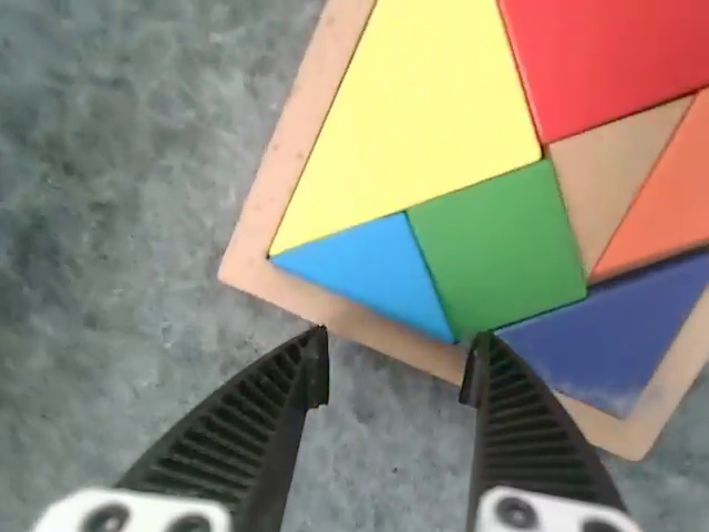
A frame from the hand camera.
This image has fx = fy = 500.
Operator: Camera distance of the yellow triangle at pixel (427, 123), in cm? Answer in a sentence.
Robot: From the viewpoint of this photo, the yellow triangle at pixel (427, 123) is 11.8 centimetres away.
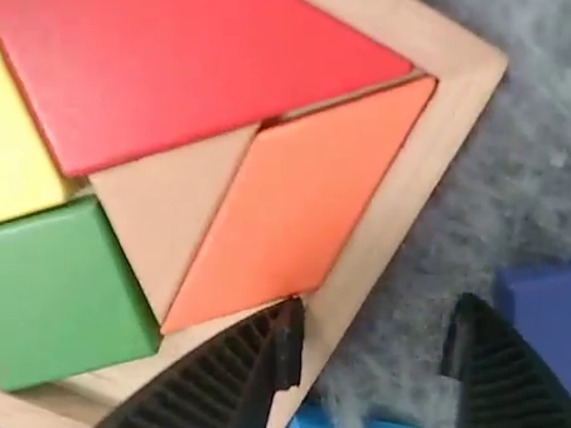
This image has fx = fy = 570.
Operator: Camera distance of the spot at (392, 122), in cm? Answer in a sentence.
Robot: From the viewpoint of this photo, the spot at (392, 122) is 10.8 centimetres away.
